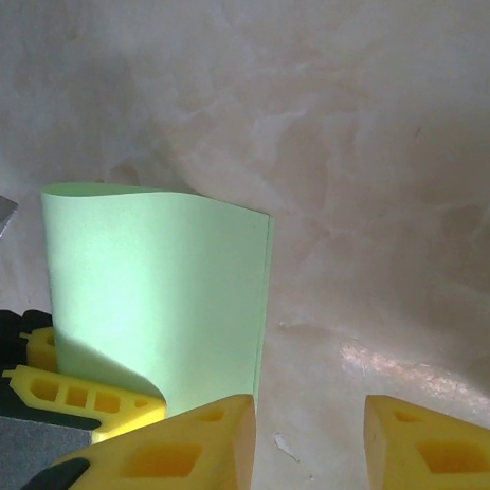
Query: Quick one: lateral offset from the jaws to the green paper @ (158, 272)? Use cm.
Result: Roughly 5.4 centimeters to the left for the green paper.
Query: Along the viewing direction, how far away is the green paper? Use cm.
Result: Looks like 14.8 centimeters.
Query: Up-down offset from the TCP line to the green paper, per the wrist camera? Use cm.
Result: Offset is 0.4 centimeters up.
